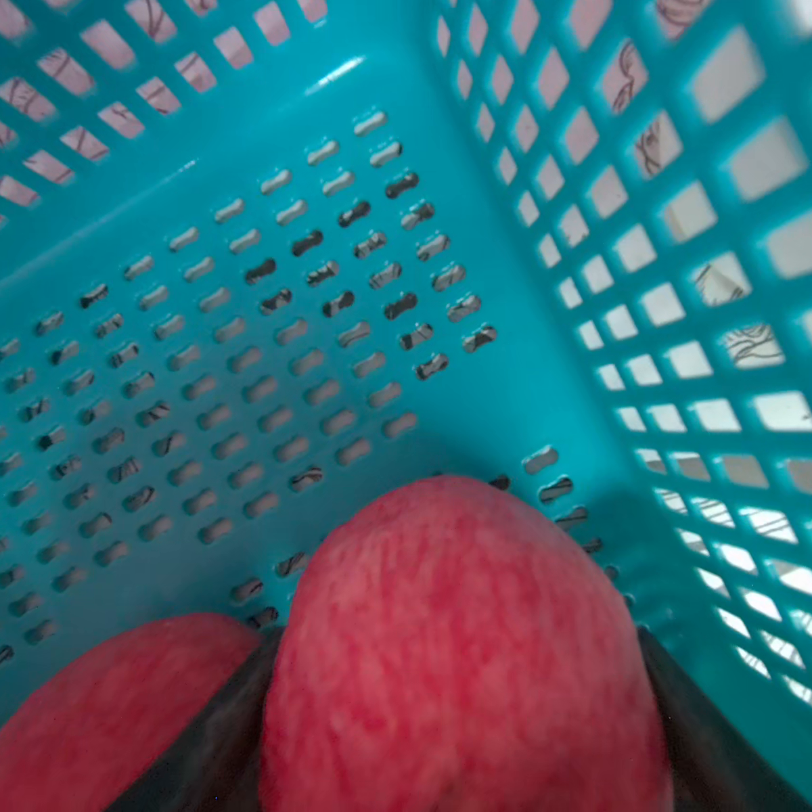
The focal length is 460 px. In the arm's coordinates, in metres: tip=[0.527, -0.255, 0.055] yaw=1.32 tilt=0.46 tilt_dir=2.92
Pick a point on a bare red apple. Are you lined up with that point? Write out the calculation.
Bare red apple: at (445, 709)
Spot straight below the gripper: (464, 588)
Offset right in the picture ≈ -0.002 m
Offset up in the picture ≈ 0.012 m (measured parallel to the ground, though from here the point appears below the landing spot)
Picture right, in the arm's axes = (cos(yaw), sin(yaw)) = (cos(1.32), sin(1.32)) = (0.248, 0.969)
Picture up, in the arm's axes = (-sin(yaw), cos(yaw)) = (-0.969, 0.248)
Move = offset right * picture right + offset up * picture up = -0.002 * (0.248, 0.969) + 0.012 * (-0.969, 0.248) = (-0.012, 0.001) m
New position = tip + move = (0.527, -0.255) + (-0.012, 0.001) = (0.515, -0.254) m
Length of the move = sqrt((-0.012)^2 + 0.001^2) = 0.012 m
Lined up (within 0.02 m)? 0.012 < 0.02, so yes
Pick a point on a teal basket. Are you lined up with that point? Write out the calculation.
Teal basket: at (229, 142)
Spot straight below the gripper: (464, 588)
Offset right in the picture ≈ -0.064 m
Offset up in the picture ≈ 0.116 m
Picture right, in the arm's axes = (cos(yaw), sin(yaw)) = (cos(1.32), sin(1.32)) = (0.248, 0.969)
Picture up, in the arm's axes = (-sin(yaw), cos(yaw)) = (-0.969, 0.248)
Move = offset right * picture right + offset up * picture up = -0.064 * (0.248, 0.969) + 0.116 * (-0.969, 0.248) = (-0.128, -0.033) m
New position = tip + move = (0.527, -0.255) + (-0.128, -0.033) = (0.399, -0.288) m
Length of the move = sqrt((-0.128)^2 + (-0.033)^2) = 0.132 m
Lined up (within 0.02 m)? 0.132 >= 0.02, so no
